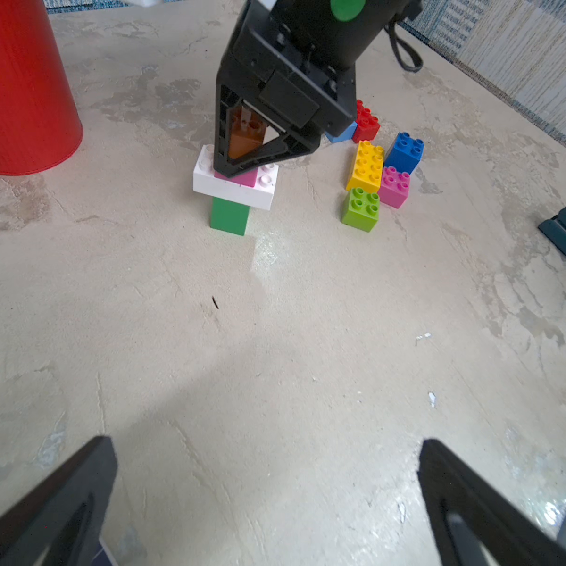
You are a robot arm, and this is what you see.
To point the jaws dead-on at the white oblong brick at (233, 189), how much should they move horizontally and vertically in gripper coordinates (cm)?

You'd move 3.1 cm to the left and 3.2 cm up.

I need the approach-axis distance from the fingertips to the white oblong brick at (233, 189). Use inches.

Around 7.4 in to go.

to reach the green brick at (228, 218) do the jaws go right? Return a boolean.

False

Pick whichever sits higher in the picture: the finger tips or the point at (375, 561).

The finger tips are higher in the picture.

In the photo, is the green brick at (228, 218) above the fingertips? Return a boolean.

True.

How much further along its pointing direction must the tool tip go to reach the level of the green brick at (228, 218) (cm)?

Roughly 20.5 cm.

